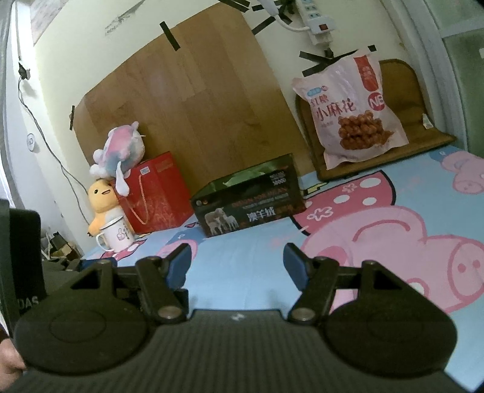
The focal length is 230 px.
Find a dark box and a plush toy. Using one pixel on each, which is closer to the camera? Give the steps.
Dark box: pixel (263, 193), depth ≈ 37.7 cm
Plush toy: pixel (123, 152), depth ≈ 55.5 cm
Compare the depths: 37.7 < 55.5
Closer: dark box
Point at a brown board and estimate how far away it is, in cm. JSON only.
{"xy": [209, 101], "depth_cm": 56.7}
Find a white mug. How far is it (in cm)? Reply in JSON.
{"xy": [118, 236], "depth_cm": 57.8}
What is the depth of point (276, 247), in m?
0.311
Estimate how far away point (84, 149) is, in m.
0.736
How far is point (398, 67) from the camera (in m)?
0.414
